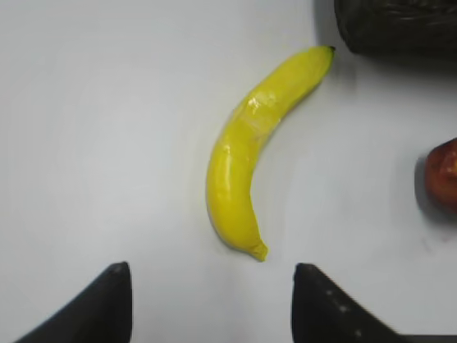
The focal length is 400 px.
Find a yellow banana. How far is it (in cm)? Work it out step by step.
Location: (257, 148)
Edges: (226, 243), (288, 58)
Size in the image = sqrt((288 - 226)^2 + (243 - 58)^2) = 195 px
True size ≈ 15.2 cm
Depth = focal length * true size / size in the image = 400 * 15.2 / 195 = 31.2 cm
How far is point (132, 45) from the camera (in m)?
0.329
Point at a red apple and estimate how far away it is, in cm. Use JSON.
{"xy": [445, 174], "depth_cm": 30.1}
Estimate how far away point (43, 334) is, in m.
0.079
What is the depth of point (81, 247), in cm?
30.1
